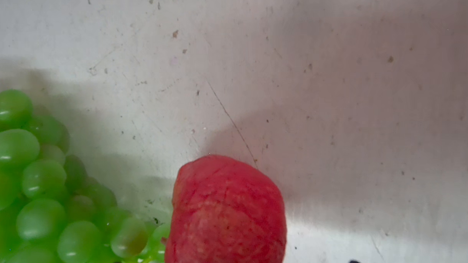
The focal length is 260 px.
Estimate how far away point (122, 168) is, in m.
0.154
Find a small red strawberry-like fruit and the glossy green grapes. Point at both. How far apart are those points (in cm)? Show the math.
Small red strawberry-like fruit: pixel (225, 226), depth: about 9.1 cm
Glossy green grapes: pixel (16, 203), depth: about 12.1 cm
Offset in the image plane: about 9.9 cm
Depth offset = 12.1 - 9.1 = 3.0 cm
Straight-line distance = sqrt(offset in the image plane^2 + depth offset^2) = sqrt(9.9^2 + 3.0^2) = 10.3 cm
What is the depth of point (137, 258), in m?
0.135
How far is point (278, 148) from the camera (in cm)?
13.1
